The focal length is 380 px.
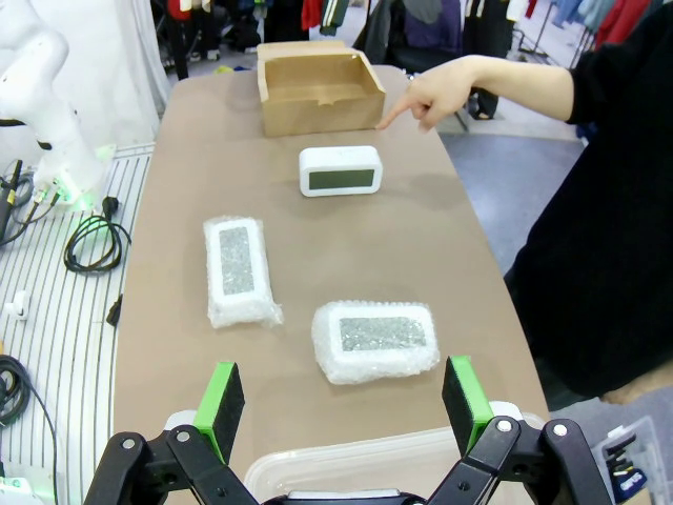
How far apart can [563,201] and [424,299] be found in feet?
0.969

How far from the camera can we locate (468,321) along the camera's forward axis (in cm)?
53.7

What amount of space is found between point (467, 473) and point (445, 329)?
0.469 m

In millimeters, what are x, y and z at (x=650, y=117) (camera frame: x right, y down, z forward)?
(400, -183, 346)

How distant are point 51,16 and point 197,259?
1653 mm

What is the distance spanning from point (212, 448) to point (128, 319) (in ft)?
1.599

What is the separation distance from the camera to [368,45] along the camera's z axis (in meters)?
2.006

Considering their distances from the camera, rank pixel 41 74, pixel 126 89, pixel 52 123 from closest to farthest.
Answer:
1. pixel 41 74
2. pixel 52 123
3. pixel 126 89

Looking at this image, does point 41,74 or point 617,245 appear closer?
point 617,245

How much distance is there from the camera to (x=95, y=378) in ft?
1.880

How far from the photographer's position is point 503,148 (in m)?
2.265

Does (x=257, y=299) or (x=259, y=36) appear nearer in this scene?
(x=257, y=299)

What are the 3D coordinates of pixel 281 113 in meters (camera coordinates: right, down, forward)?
(-0.106, -0.281, 0.691)

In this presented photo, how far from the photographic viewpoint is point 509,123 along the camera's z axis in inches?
95.99

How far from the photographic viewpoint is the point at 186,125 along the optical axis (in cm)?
75.2

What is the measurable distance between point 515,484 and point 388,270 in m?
0.361

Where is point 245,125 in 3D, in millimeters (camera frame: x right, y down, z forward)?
(-192, -282, 756)

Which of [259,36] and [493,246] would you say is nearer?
[493,246]

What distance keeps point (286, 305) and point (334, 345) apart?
5.03 inches

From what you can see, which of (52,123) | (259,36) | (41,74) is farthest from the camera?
(259,36)

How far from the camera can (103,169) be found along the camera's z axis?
2.717 feet

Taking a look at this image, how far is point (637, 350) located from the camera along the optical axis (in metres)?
0.436

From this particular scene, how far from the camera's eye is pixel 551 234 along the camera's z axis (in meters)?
0.596
